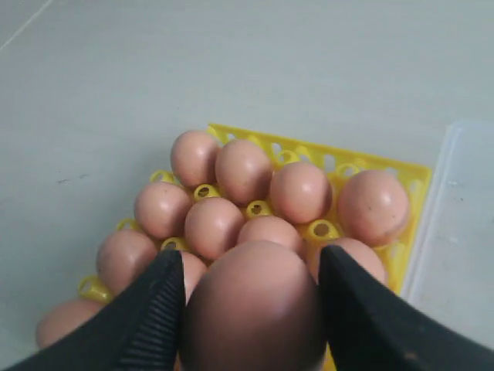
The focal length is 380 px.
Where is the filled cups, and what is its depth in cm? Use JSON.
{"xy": [243, 171], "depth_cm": 25.6}
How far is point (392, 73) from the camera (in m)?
0.349
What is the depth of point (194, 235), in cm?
23.9
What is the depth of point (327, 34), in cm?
40.4
